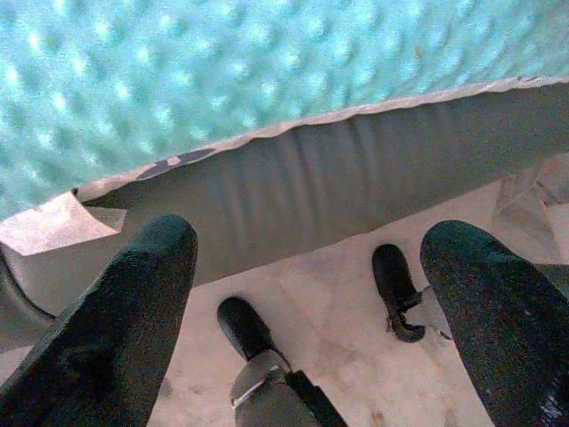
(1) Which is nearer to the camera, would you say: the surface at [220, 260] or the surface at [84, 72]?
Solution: surface at [84, 72]
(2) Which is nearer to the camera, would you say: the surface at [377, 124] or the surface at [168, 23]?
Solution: surface at [168, 23]
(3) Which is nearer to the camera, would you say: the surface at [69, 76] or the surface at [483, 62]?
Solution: surface at [69, 76]
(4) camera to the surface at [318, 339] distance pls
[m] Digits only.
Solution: 0.712
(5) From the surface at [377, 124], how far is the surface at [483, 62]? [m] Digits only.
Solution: 0.093
